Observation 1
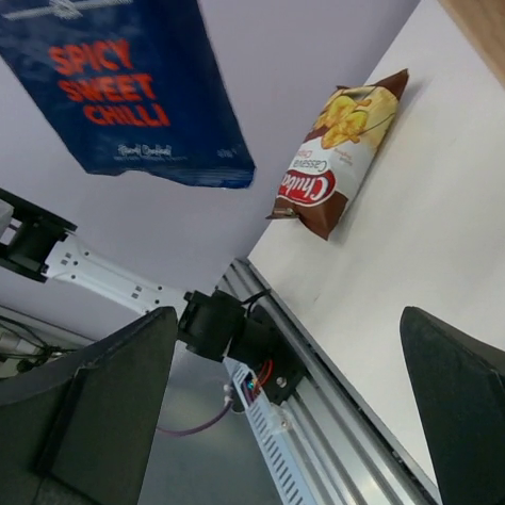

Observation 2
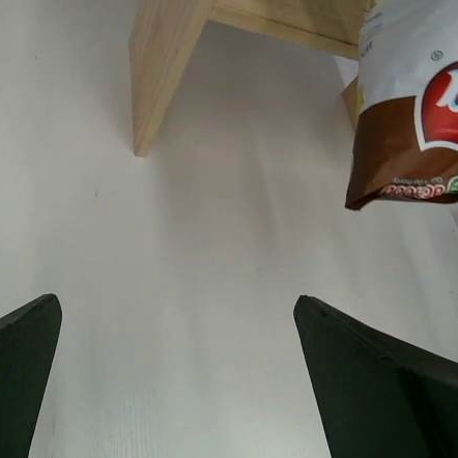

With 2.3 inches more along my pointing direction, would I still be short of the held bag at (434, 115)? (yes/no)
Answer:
yes
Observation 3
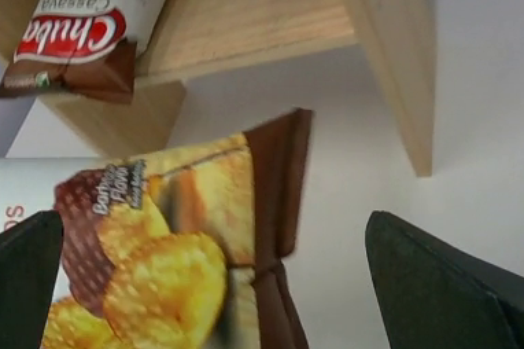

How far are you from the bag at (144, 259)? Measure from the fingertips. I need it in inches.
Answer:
5.4
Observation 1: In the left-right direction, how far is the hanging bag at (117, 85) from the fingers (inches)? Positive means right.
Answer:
-3.5
